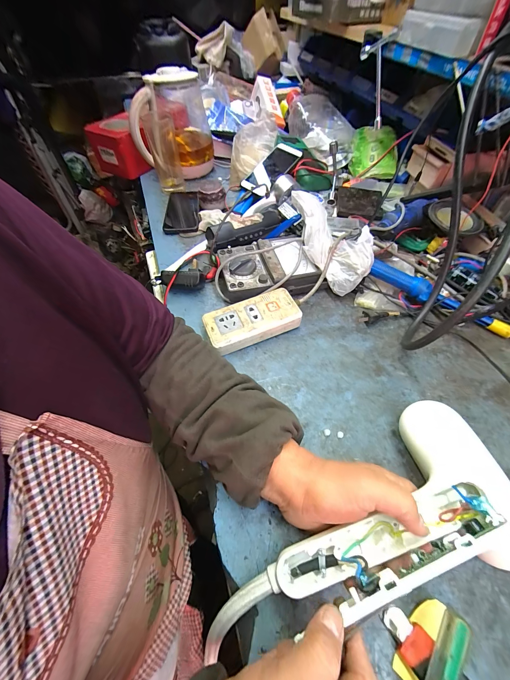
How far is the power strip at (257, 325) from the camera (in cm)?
41.4
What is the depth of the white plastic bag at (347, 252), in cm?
44.9
